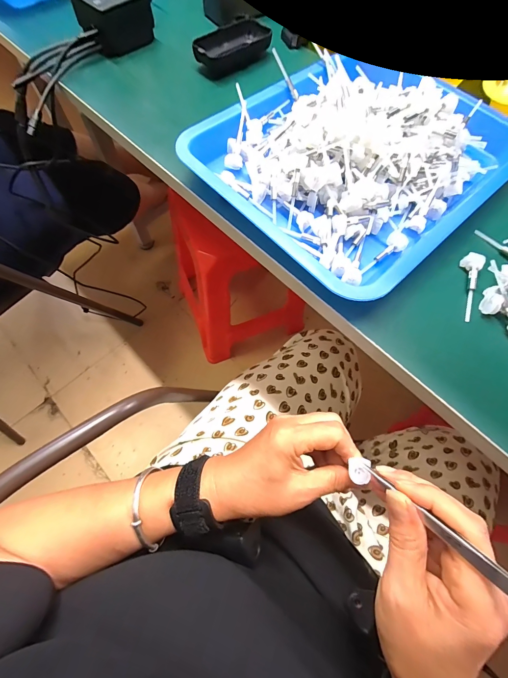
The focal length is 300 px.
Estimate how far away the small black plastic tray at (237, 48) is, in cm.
41.4
